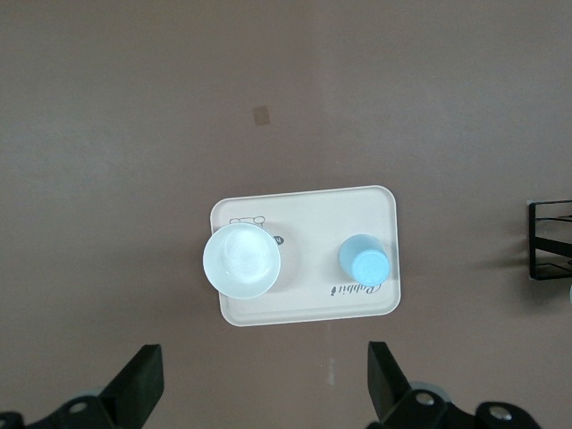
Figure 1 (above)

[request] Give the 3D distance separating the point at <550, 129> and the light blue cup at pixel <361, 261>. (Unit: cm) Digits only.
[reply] 38.9
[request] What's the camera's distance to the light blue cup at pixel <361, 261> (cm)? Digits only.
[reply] 48.9
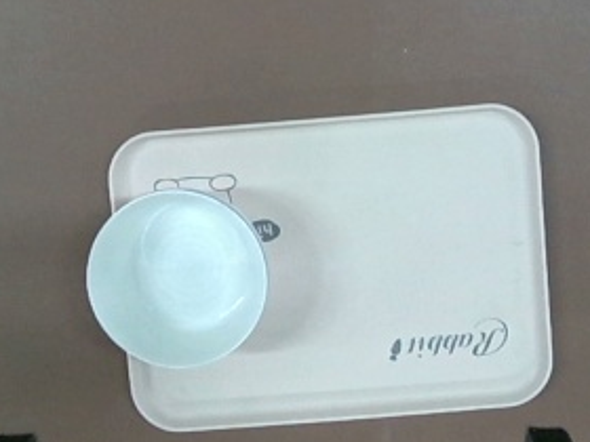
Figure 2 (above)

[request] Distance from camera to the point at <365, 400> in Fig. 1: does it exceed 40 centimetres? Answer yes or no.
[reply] yes
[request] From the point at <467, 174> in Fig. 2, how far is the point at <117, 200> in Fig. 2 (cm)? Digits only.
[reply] 25.2
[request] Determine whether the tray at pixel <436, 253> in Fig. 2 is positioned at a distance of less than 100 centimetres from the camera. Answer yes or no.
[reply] yes
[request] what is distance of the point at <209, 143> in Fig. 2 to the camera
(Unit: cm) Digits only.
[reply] 58.7
